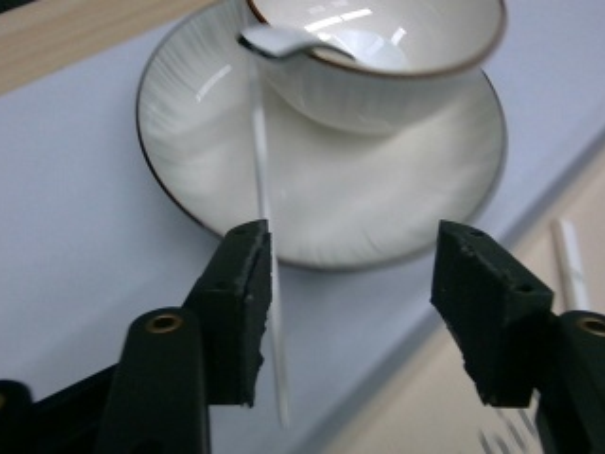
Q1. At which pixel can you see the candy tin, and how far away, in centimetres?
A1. The camera can't see the candy tin from here.

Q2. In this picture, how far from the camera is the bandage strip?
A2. I don't see the bandage strip anywhere in the frame.

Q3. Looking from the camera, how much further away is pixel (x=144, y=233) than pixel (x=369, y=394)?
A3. Pixel (x=144, y=233) sits 3.2 centimeters further back.

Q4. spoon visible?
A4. Yes.

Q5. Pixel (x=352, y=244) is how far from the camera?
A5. 18.6 centimeters.

